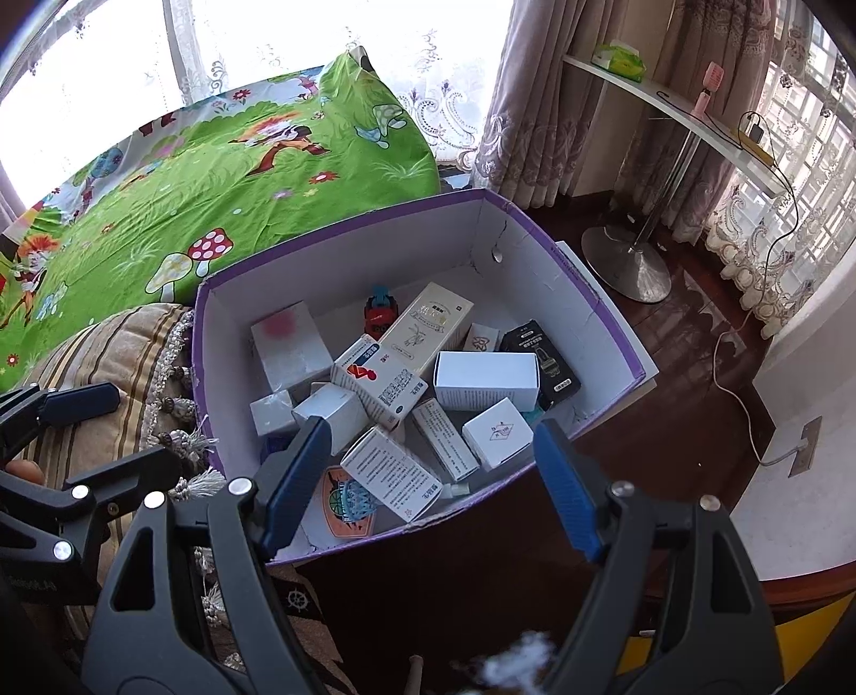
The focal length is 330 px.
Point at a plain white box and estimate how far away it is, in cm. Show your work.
Pixel: (468, 379)
Edge pixels: (434, 380), (538, 382)
Size in pixels = √((538 - 434)² + (382 - 380)²) = 104 px
True size ≈ 8.4 cm
Depth = focal length · true size / size in pixels = 330 · 8.4 / 104 = 26.7 cm
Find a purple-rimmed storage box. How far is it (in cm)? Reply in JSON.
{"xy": [471, 242], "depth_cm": 37.6}
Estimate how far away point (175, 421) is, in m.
0.162
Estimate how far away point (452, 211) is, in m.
0.324
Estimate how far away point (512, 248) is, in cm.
33.0
